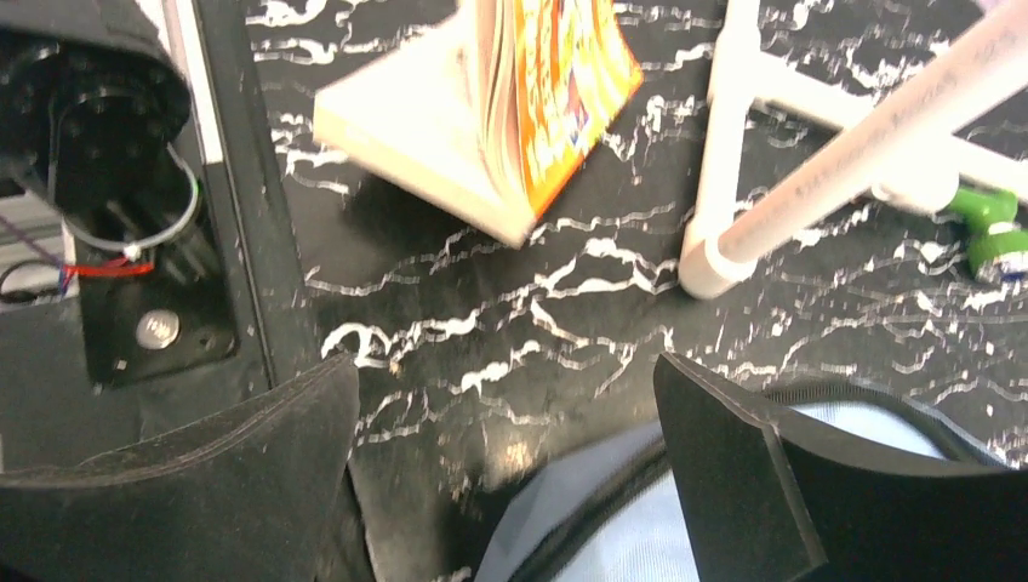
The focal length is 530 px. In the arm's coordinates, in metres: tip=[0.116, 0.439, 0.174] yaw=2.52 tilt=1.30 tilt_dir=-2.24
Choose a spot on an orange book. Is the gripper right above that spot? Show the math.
Orange book: pixel (486, 73)
Spot straight below the gripper: (458, 445)
Gap right in the image ≈ -0.005 m (as if seen from straight overhead; perspective puts the point's pixel right of the landing spot)
Gap up in the image ≈ 0.138 m
Image right, in the arm's axes = (cos(yaw), sin(yaw)) = (cos(2.52), sin(2.52)) = (-0.813, 0.582)
Image up, in the arm's axes = (-sin(yaw), cos(yaw)) = (-0.582, -0.813)
Move = gap right × image right + gap up × image up = -0.005 × (-0.813, 0.582) + 0.138 × (-0.582, -0.813) = (-0.076, -0.115) m
New position = tip + move = (0.116, 0.439) + (-0.076, -0.115) = (0.040, 0.324) m
Length of the move = √((-0.076)² + (-0.115)²) = 0.138 m
Lined up (within 0.02 m)? 0.138 ≥ 0.02, so no
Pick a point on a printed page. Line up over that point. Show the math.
Printed page: pixel (580, 73)
Spot straight below the gripper: (458, 445)
Gap right in the image ≈ 0.055 m
Gap up in the image ≈ 0.198 m
Image right, in the arm's axes = (cos(yaw), sin(yaw)) = (cos(2.52), sin(2.52)) = (-0.813, 0.582)
Image up, in the arm's axes = (-sin(yaw), cos(yaw)) = (-0.582, -0.813)
Move = gap right × image right + gap up × image up = 0.055 × (-0.813, 0.582) + 0.198 × (-0.582, -0.813) = (-0.160, -0.129) m
New position = tip + move = (0.116, 0.439) + (-0.160, -0.129) = (-0.044, 0.310) m
Length of the move = √((-0.160)² + (-0.129)²) = 0.206 m
Already lined up (within 0.02 m)? 0.206 ≥ 0.02, so no
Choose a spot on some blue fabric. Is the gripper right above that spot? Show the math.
Blue fabric: pixel (637, 551)
Spot straight below the gripper: (458, 445)
Gap right in the image ≈ 0.056 m
Gap up in the image ≈ -0.051 m
Image right, in the arm's axes = (cos(yaw), sin(yaw)) = (cos(2.52), sin(2.52)) = (-0.813, 0.582)
Image up, in the arm's axes = (-sin(yaw), cos(yaw)) = (-0.582, -0.813)
Move = gap right × image right + gap up × image up = 0.056 × (-0.813, 0.582) + (-0.051) × (-0.582, -0.813) = (-0.016, 0.074) m
New position = tip + move = (0.116, 0.439) + (-0.016, 0.074) = (0.100, 0.513) m
Length of the move = √((-0.016)² + 0.074²) = 0.076 m
Lined up (within 0.02 m)? 0.076 ≥ 0.02, so no
